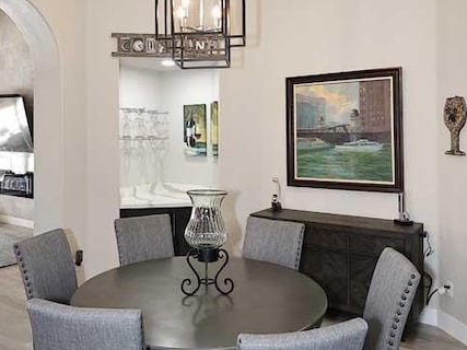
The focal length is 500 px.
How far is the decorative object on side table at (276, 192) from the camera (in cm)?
470.7
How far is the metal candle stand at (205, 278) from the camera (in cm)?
266.8
